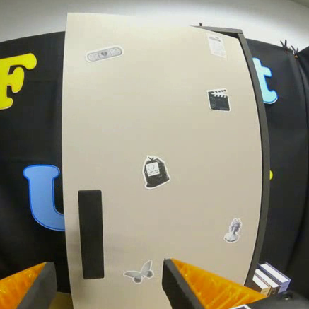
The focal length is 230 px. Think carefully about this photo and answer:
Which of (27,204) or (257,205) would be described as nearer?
(257,205)

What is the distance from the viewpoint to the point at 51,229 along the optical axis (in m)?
0.73

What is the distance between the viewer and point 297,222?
93.4cm

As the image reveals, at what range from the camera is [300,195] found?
0.94 meters

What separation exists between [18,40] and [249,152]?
3.521 ft

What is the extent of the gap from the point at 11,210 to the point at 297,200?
125.3 centimetres

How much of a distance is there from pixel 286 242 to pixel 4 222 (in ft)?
4.15

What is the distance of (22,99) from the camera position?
0.79 meters

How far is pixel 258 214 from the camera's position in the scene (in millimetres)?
364

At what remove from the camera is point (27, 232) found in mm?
729

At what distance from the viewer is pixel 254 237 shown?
0.36m

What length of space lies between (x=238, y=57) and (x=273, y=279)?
591mm

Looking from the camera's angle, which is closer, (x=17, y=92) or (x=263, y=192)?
(x=263, y=192)

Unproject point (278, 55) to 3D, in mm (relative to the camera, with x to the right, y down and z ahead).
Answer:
(683, -591, 992)

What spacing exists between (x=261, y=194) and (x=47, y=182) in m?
0.67

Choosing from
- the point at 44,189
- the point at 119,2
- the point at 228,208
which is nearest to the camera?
the point at 228,208

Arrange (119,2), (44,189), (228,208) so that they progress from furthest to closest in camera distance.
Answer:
(119,2), (44,189), (228,208)

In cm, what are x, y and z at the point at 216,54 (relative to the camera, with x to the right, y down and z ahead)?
(11.5, -19.5, 35.8)

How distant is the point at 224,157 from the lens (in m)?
0.35

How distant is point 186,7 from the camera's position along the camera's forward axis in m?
0.98

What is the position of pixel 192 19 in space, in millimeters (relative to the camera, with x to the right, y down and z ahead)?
(231, -769, 969)

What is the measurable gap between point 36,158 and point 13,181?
143 millimetres
